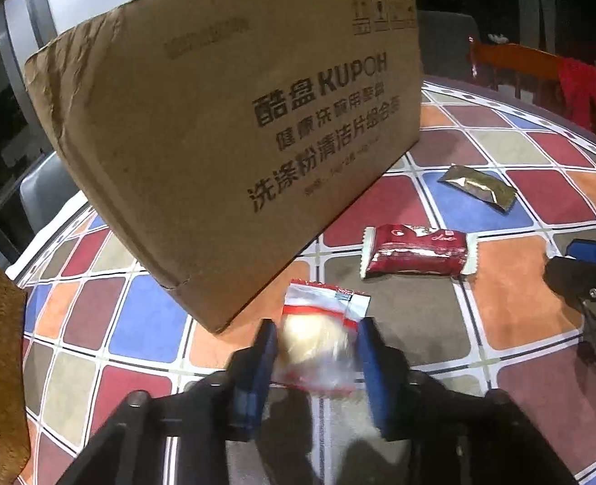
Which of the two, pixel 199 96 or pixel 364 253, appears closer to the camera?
pixel 199 96

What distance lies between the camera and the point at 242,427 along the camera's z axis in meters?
0.064

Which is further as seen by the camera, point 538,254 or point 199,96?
point 538,254

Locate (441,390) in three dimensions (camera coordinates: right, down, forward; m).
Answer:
(0.042, 0.044, 0.066)

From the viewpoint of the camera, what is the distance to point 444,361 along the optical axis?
4.03 inches

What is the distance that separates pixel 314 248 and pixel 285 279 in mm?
26

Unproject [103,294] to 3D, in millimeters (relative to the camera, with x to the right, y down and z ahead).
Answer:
(-164, 41, 190)

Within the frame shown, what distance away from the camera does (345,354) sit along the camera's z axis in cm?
11.3

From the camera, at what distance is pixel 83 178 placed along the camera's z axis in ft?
0.215

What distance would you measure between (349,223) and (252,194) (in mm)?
78

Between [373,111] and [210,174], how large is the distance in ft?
0.360

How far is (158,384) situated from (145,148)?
4.81 inches

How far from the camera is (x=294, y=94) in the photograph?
10.8cm

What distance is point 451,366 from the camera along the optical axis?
0.328 ft

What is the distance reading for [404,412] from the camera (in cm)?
6.2

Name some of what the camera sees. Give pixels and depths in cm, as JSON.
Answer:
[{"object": "red wrapped snack", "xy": [417, 256], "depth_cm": 12.8}, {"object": "tablecloth", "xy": [524, 306], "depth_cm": 10.5}, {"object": "gold wrapped snack", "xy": [476, 185], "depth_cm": 15.9}, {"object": "cardboard box", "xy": [238, 129], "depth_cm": 9.8}]

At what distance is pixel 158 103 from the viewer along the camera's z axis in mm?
71

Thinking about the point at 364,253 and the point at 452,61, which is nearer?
the point at 364,253
